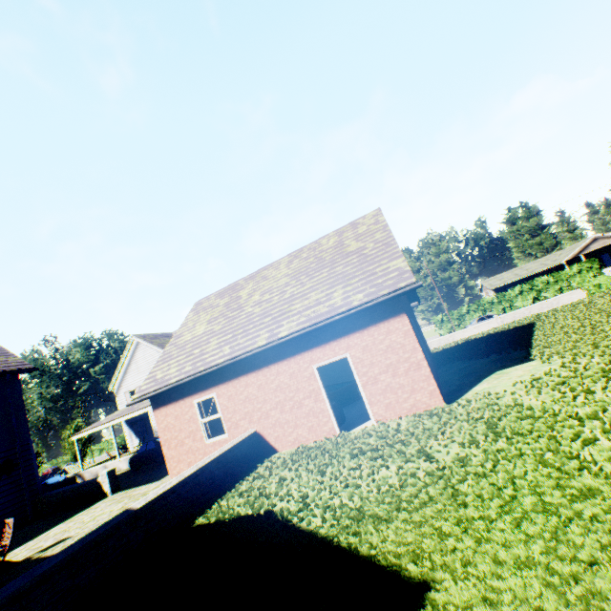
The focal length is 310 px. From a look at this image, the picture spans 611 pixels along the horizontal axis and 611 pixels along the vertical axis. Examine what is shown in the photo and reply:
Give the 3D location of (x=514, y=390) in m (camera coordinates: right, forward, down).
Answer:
(4.85, 7.10, 1.99)

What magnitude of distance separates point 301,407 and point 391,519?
19.5 ft

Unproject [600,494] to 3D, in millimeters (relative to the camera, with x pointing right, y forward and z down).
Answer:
(3028, 3131, 1932)

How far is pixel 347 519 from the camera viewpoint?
4391 mm

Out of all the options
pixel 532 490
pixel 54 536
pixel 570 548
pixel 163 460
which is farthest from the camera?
pixel 163 460

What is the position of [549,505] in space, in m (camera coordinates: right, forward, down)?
(2.59, 3.24, 2.12)

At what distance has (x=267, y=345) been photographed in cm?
1007

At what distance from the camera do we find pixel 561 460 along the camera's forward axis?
3900mm

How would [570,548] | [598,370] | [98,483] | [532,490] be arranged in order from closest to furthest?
[570,548]
[532,490]
[598,370]
[98,483]

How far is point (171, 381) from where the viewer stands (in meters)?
11.5

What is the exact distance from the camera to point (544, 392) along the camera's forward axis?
21.0 feet

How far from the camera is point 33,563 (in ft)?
25.0

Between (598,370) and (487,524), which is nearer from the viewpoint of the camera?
(487,524)

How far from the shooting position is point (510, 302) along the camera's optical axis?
45031 mm

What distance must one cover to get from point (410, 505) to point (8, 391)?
19106 mm

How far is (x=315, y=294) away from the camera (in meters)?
10.9

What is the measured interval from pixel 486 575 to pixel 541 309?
35157 mm

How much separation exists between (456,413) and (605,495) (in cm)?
417

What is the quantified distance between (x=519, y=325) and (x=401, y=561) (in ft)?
61.1

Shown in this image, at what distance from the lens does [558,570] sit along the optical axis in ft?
8.29

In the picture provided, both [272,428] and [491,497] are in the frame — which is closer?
[491,497]

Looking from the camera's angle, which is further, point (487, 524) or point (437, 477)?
point (437, 477)

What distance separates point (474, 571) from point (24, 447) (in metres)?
19.6
